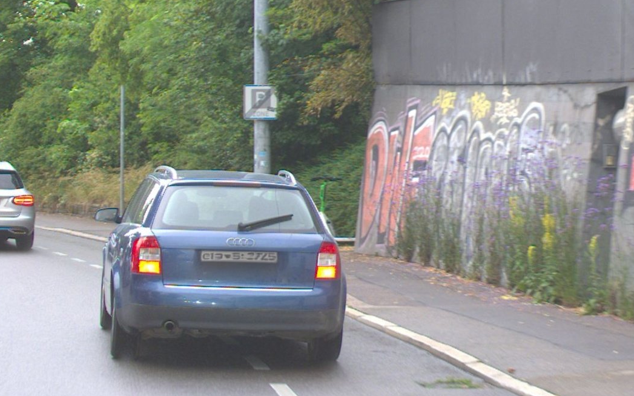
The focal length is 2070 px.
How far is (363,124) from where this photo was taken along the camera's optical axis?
37.5 m

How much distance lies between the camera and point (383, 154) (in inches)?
1384

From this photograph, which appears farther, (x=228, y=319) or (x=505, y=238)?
(x=505, y=238)

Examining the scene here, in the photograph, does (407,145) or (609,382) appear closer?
(609,382)

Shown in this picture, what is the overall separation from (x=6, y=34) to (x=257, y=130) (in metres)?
30.4

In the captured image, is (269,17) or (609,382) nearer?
(609,382)

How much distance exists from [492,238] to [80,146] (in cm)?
2861

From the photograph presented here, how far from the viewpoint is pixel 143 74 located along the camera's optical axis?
160 feet

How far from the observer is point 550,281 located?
21287 millimetres

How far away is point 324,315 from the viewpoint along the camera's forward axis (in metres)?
14.4

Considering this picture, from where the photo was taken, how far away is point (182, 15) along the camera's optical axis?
44.2 m

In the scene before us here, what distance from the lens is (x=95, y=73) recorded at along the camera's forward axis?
53760 millimetres

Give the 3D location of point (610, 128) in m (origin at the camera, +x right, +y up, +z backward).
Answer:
(2.94, 0.69, -20.65)

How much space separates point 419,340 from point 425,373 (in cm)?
250

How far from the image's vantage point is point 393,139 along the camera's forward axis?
100 feet

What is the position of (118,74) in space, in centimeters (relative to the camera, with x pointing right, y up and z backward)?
(-492, 304, -5159)

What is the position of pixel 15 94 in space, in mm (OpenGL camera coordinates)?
(-9481, 3229, -65484)

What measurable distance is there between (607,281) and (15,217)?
15485 millimetres

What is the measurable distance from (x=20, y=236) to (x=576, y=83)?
545 inches

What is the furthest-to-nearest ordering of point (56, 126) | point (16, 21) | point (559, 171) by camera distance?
point (16, 21)
point (56, 126)
point (559, 171)

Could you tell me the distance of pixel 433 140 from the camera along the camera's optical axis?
2839cm

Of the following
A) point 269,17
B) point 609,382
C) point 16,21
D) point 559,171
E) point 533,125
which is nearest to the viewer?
point 609,382

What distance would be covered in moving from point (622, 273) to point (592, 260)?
1.09m
